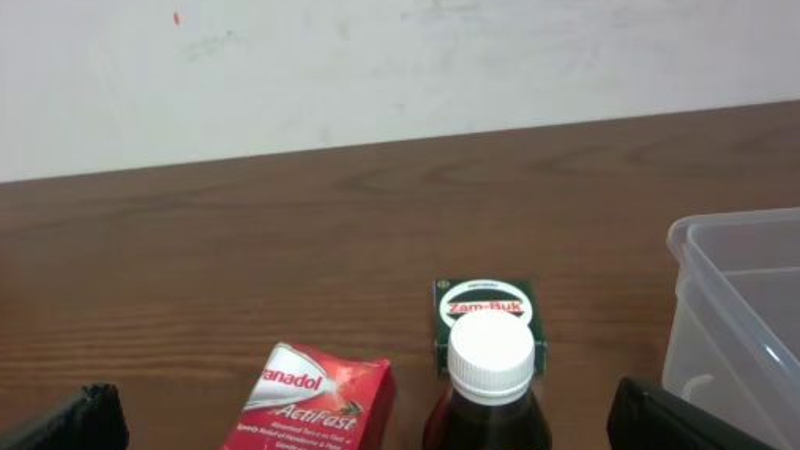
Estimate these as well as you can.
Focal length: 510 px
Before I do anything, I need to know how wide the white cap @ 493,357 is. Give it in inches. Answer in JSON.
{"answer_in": 1.1}
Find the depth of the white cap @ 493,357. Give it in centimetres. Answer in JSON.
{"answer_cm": 17.5}
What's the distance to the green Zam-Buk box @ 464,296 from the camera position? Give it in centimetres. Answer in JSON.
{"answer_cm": 32.9}
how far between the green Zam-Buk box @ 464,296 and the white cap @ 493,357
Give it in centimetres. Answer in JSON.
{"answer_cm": 15.5}
